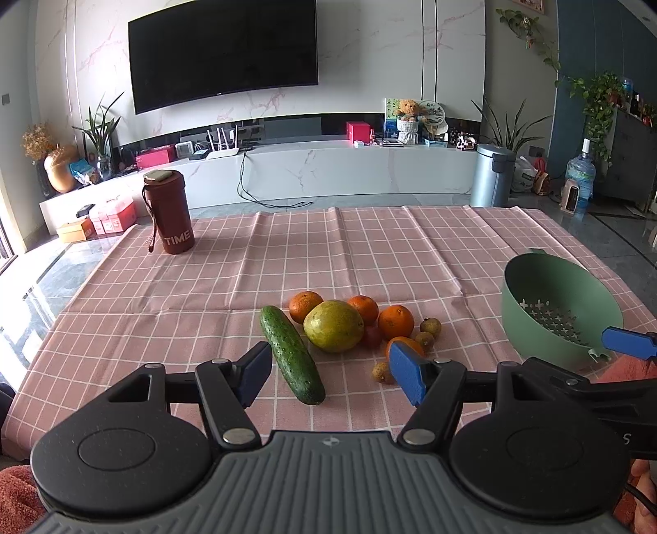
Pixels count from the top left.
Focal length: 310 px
larger camera distance the surface at (321, 413) or the surface at (435, 208): The surface at (435, 208)
straight-line distance the surface at (183, 118) to the surface at (135, 174): 48.6 cm
excess range of the surface at (135, 174) relative to the surface at (328, 382): 128.8 cm
the surface at (424, 301) depth: 43.2 cm
the surface at (528, 166) depth estimate: 188.9 cm
